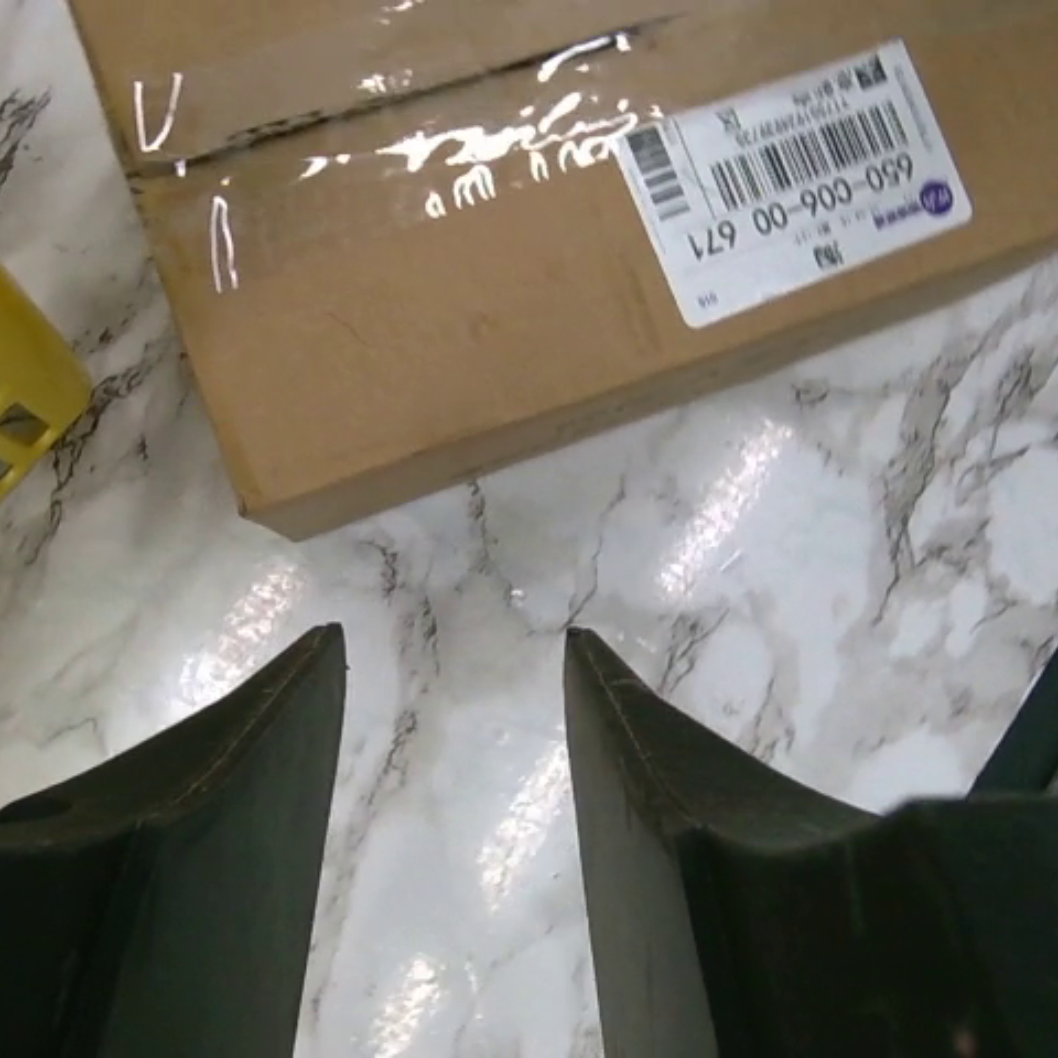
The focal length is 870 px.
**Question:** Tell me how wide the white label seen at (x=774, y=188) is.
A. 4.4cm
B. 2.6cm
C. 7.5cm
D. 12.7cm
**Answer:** A. 4.4cm

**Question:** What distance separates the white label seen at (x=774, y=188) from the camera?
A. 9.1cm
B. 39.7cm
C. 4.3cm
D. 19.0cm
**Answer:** D. 19.0cm

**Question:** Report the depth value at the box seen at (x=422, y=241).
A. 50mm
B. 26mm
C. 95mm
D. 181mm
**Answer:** D. 181mm

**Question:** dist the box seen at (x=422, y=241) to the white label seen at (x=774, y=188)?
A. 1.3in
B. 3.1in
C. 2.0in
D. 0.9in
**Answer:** B. 3.1in

